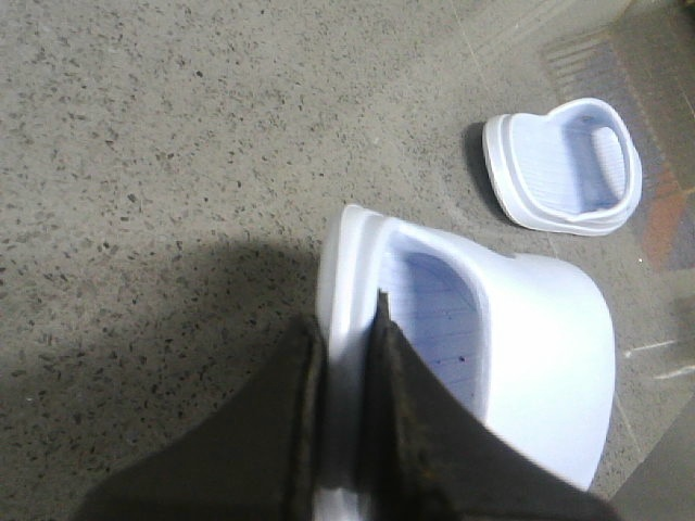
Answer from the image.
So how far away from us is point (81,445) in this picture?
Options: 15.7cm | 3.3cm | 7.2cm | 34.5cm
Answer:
15.7cm
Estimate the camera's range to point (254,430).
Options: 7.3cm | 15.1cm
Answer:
7.3cm
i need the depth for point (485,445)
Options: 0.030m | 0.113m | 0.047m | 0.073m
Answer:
0.073m
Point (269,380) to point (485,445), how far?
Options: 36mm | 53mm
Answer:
36mm
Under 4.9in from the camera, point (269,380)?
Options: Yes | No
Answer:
Yes
